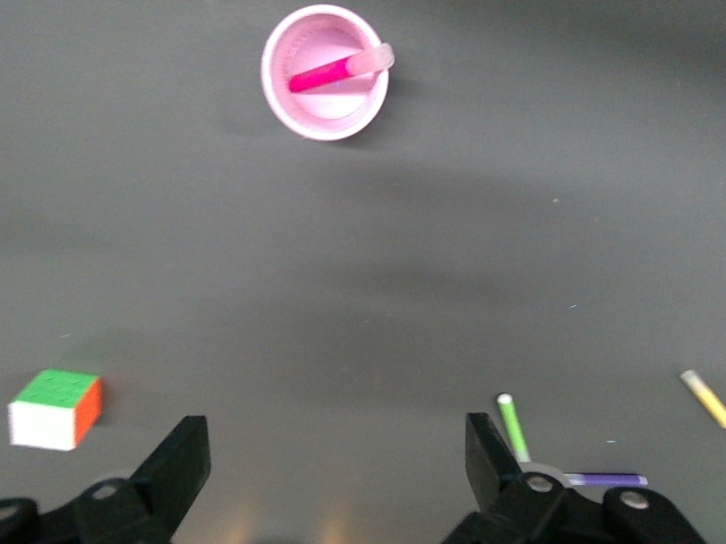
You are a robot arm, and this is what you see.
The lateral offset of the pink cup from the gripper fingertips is 3.1cm left.
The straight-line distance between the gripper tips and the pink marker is 25.3cm.
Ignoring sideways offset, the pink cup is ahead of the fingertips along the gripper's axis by 23.9cm.
